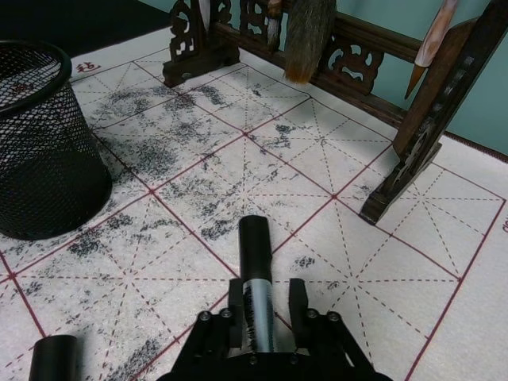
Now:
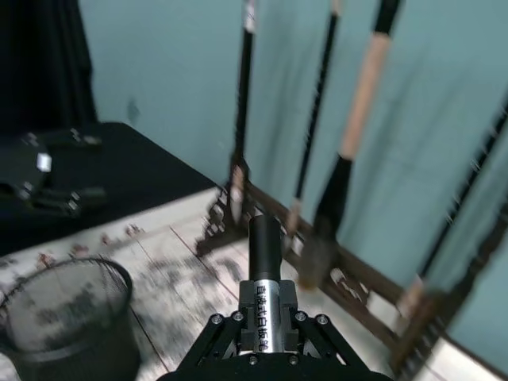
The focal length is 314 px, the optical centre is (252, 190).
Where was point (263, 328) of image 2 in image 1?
moved
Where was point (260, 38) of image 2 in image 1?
out of view
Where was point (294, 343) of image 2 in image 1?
on the gripper
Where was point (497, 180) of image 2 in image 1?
out of view
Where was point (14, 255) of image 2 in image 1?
out of view
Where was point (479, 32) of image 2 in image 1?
out of view
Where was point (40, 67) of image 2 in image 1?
out of view
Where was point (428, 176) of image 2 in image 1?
out of view
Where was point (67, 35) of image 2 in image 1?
out of view
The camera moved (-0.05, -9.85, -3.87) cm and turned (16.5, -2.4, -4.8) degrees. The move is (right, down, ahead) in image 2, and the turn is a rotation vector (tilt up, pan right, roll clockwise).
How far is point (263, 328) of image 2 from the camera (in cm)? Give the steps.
In image 1: it moved, so can't triangulate
Estimated depth ≈ 14.3 cm
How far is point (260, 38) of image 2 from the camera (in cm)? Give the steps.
In image 1: out of view, so can't triangulate
Estimated depth ≈ 40.9 cm
